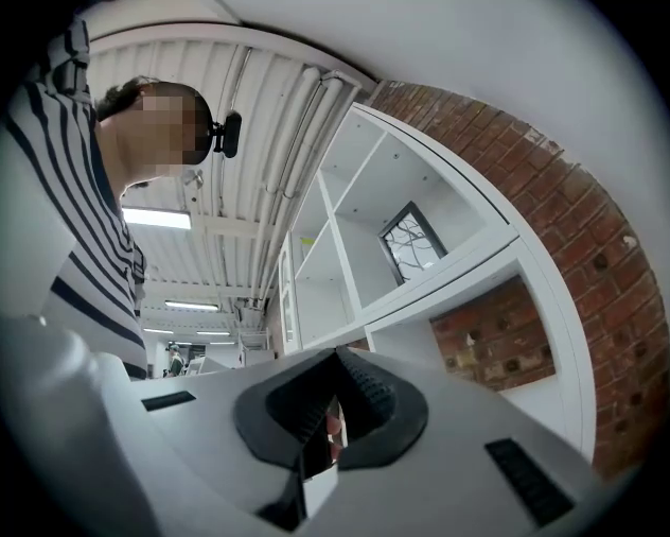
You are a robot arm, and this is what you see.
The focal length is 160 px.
For this image, determine the depth of the spot at pixel 216,157. A rough figure will do. Say it as you would aloud.
Forty-five inches
nearer the camera? the spot at pixel 192,254 or the spot at pixel 364,310
The spot at pixel 364,310
Say how far the spot at pixel 434,188 is from the spot at pixel 340,195. A rough figure will do. Say it as you would aloud.
Twelve inches
Find which of the spot at pixel 340,195 and the spot at pixel 434,188 lies farther from the camera.
The spot at pixel 340,195
